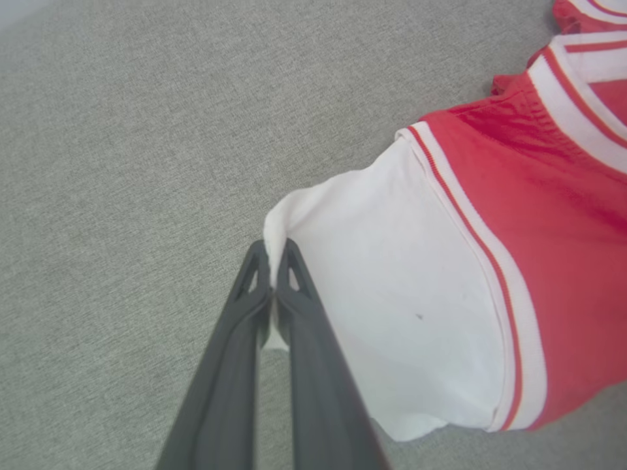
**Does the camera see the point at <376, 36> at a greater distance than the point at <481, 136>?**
Yes

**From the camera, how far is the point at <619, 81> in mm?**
I'd say 142 mm.

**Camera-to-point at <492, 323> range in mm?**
The depth is 142 mm.

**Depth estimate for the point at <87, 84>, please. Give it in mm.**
210 mm, roughly.

